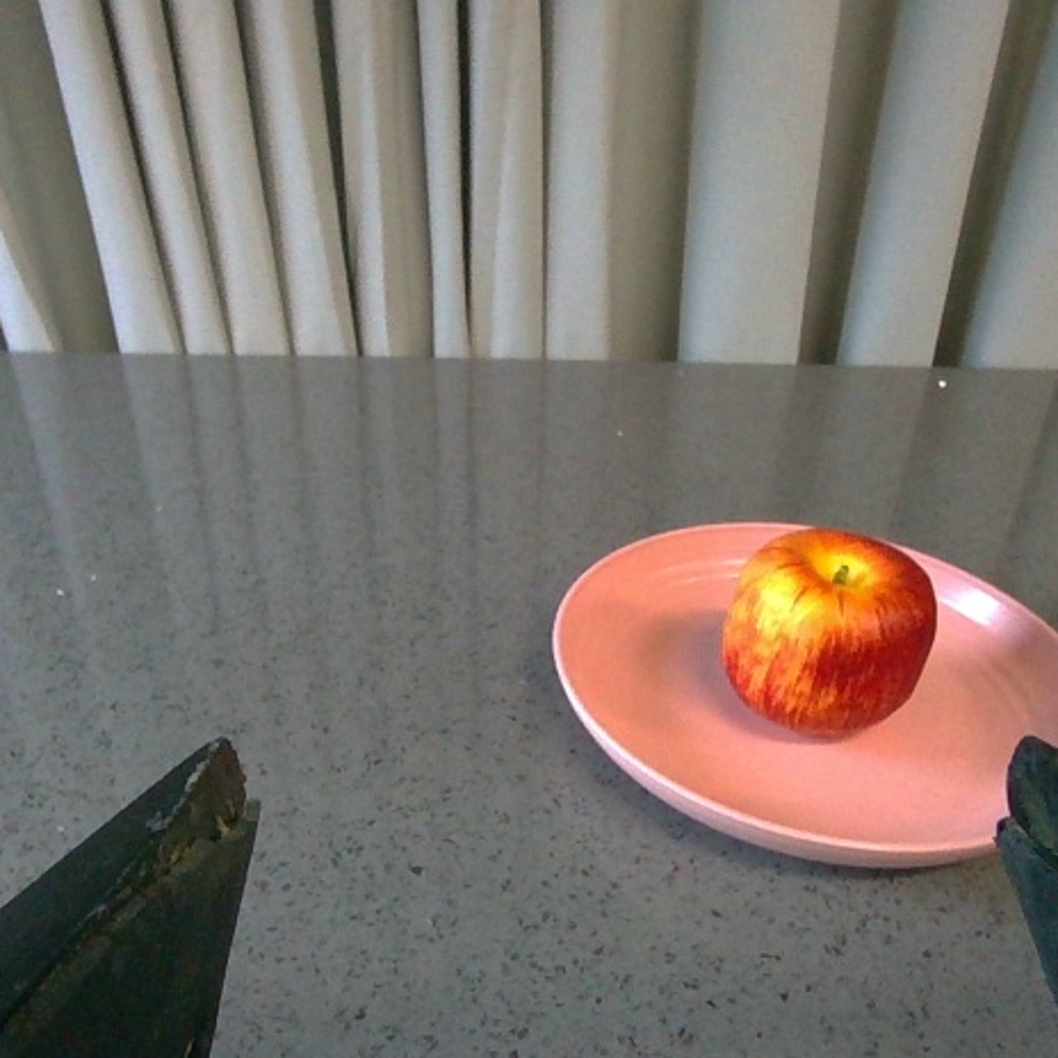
Q: I'd like to know the width of the apple. [mm] A rough figure will do.
A: 66
Q: Please tell me the depth of the plate as seen from the camera. [mm] A rough figure will do.
A: 338
Q: How far is the apple from where the picture was taken? [mm] A rough figure will do.
A: 292
